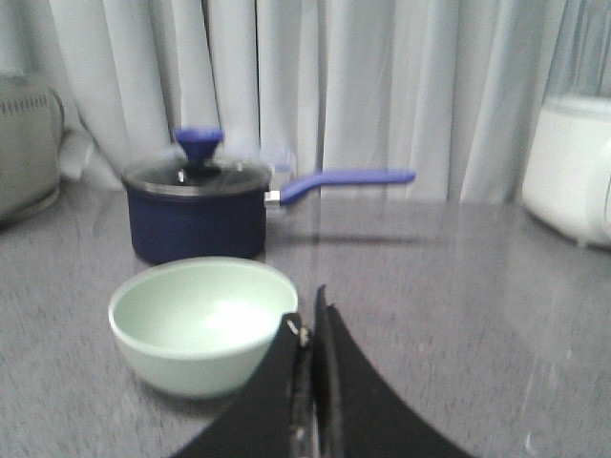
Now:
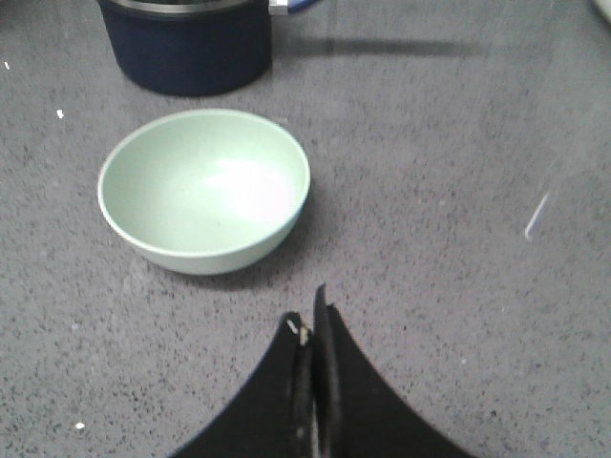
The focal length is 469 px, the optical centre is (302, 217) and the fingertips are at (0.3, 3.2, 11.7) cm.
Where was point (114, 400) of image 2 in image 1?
out of view
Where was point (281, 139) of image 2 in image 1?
[274, 284]
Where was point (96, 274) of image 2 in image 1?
[88, 406]
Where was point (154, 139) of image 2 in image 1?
[161, 283]
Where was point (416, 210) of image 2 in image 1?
[398, 352]
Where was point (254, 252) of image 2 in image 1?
[244, 363]
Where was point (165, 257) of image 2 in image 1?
[164, 361]
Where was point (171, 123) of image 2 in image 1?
[178, 271]
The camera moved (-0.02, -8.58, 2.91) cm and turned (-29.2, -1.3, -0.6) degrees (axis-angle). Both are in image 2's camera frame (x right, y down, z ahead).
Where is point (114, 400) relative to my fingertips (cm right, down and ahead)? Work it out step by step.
Same point in image 1: out of view, so can't triangulate
Depth ≈ 26.6 cm
Right of the camera ≈ -10.6 cm
Down from the camera ≈ 10.2 cm
Offset = (right, down, depth) − fingertips = (-10.6, 10.2, 26.6) − (0.3, 3.2, 11.7) = (-10.9, 7.0, 14.9) cm
Between the fingers? no
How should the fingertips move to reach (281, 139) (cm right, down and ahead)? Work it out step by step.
Same point in image 1: (274, 284)
Lens distortion: small
With the camera's turn undone = (274, 284) rotated by (29.2, 1.3, 0.6) degrees = (284, 36)
Disparity in y = 36 − 139 = -103 px
Pixels from centre = 36 − 217 = -181 px
Depth = (focal length × move down − pixels from centre × move ahead) / disparity = (469 × (-8.58) − (-181) × 2.91) / (-103) = (-4024.02 − (-526.71)) / (-103) = -3497.31 / (-103) = 34.0 cm
Right of the camera = (x − centre x) × depth / focal length = (281 − 302) × 34.0 / 469 = -1.5 cm
Down from the camera = (y − centre y) × depth / focal length = (139 − 217) × 34.0 / 469 = -5.7 cm
Offset = (right, down, depth) − fingertips = (-1.5, -5.7, 34.0) − (0.3, 3.2, 11.7) = (-1.8, -8.9, 22.3) cm
Between the fingers? no
